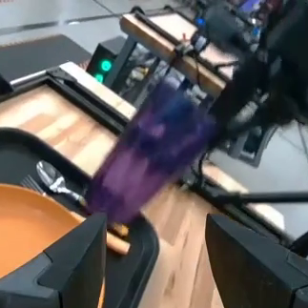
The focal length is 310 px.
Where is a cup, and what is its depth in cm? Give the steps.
Pixel: (153, 156)
Opposite edges: (120, 136), (178, 176)
Apparent span = √((178 − 120)² + (176 − 136)²) = 70 px
Actual span ≈ 7.3 cm
Depth = focal length × actual span ÷ apparent span = 310 × 7.3 ÷ 70 = 32.3 cm
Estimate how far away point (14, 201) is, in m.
0.45
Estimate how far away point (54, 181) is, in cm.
52.7
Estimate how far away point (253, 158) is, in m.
2.12
